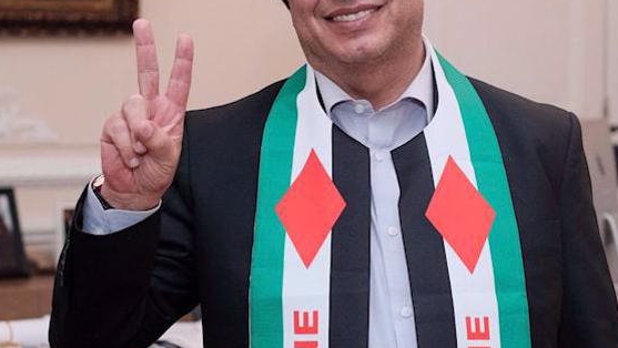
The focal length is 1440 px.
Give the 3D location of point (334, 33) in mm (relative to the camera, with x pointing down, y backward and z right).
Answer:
(-187, -1925, 34)

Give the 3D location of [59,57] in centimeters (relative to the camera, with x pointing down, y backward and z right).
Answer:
(-36, -448, -77)

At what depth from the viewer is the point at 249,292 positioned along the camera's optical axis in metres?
1.92

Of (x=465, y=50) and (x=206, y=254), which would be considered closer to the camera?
(x=206, y=254)

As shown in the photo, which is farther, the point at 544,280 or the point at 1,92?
the point at 1,92

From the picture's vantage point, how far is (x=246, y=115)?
2052 millimetres

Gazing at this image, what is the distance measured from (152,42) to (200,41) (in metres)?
2.88

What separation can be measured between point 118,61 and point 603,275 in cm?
280

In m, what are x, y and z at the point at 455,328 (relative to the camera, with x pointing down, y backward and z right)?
(0.21, -1.92, 0.19)

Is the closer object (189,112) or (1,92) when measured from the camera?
(189,112)

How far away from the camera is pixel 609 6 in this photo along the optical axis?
17.7 ft

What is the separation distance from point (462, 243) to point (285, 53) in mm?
2901

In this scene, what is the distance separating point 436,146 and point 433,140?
0.5 inches

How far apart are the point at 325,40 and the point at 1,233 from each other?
2.49m

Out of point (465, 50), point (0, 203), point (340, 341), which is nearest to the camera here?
point (340, 341)

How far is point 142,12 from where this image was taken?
4.58 meters

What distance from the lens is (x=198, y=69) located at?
4662 millimetres

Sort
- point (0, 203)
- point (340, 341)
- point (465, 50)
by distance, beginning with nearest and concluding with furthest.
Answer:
point (340, 341) < point (0, 203) < point (465, 50)

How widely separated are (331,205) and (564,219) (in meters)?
0.32

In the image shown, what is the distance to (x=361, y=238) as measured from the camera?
6.26 feet

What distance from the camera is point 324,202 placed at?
1.97 metres

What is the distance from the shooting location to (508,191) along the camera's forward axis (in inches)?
79.2

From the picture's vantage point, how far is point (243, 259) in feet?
6.33
